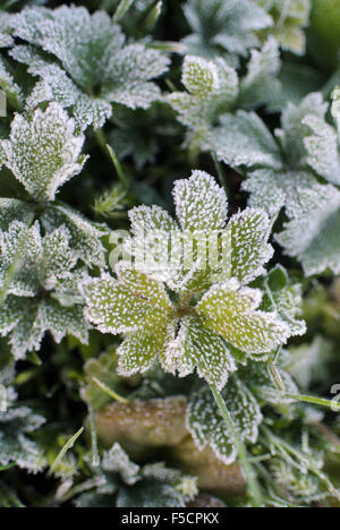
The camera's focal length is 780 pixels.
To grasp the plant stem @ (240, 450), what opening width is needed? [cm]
0.2 cm
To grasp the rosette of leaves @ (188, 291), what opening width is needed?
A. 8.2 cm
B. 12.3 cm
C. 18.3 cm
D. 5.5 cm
D. 5.5 cm
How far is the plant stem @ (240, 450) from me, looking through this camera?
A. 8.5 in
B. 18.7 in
A. 8.5 in
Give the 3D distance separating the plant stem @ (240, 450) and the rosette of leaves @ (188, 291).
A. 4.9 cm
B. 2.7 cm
A. 4.9 cm
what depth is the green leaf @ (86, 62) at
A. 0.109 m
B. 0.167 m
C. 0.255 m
C. 0.255 m
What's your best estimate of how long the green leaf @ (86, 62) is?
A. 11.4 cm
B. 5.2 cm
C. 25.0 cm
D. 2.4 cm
B. 5.2 cm
